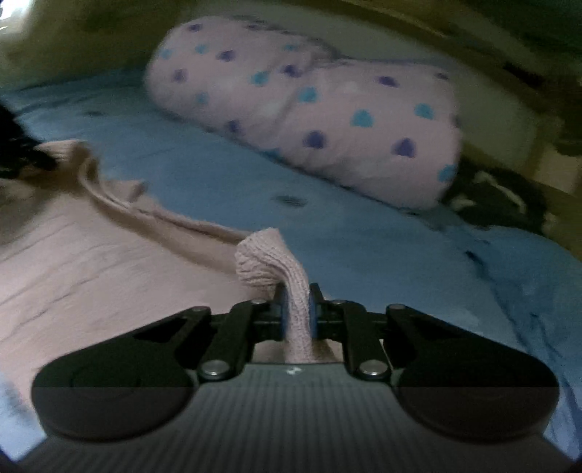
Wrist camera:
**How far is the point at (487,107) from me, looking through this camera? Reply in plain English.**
The camera is separated from the point at (487,107) by 85.9 centimeters.

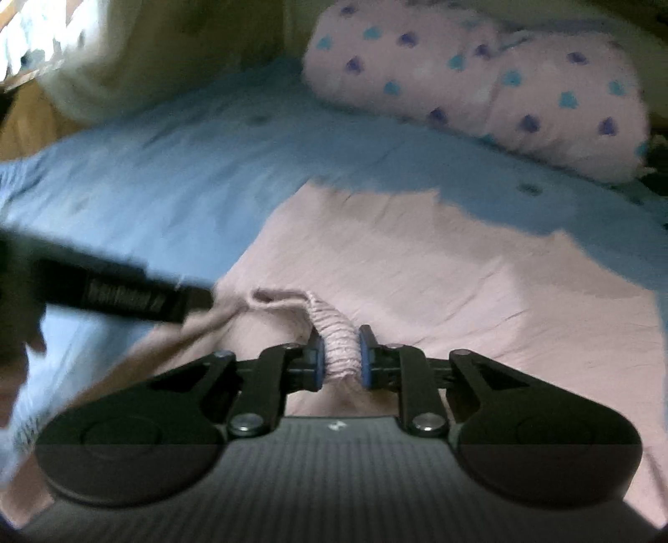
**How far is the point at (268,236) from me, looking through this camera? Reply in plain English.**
The camera is separated from the point at (268,236) by 28.1 centimeters.

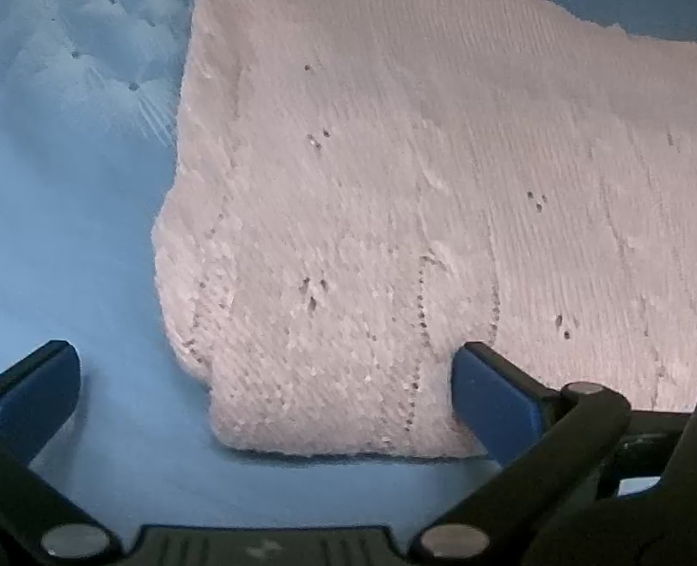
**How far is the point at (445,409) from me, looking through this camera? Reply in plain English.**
The camera is separated from the point at (445,409) by 16.7 centimeters.

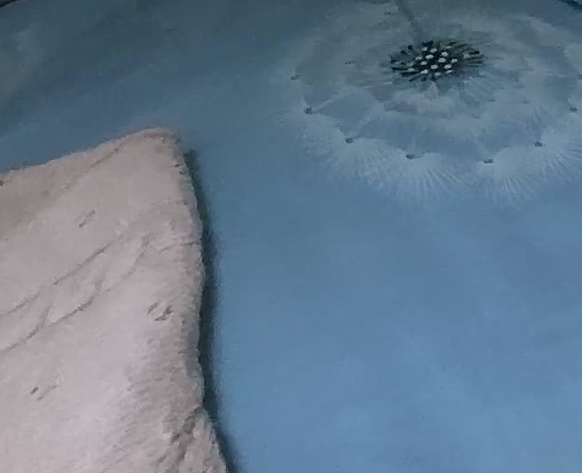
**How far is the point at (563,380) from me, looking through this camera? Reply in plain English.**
The camera is separated from the point at (563,380) by 17.3 centimeters.

